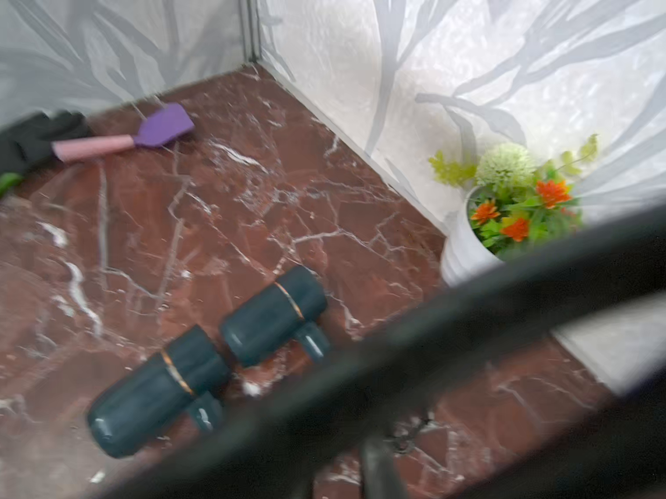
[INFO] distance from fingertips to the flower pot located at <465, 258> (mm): 329
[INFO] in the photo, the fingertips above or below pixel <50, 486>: above
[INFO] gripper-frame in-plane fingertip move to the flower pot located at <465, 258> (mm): right: 163, down: 72
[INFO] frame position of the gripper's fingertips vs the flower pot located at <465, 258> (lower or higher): lower
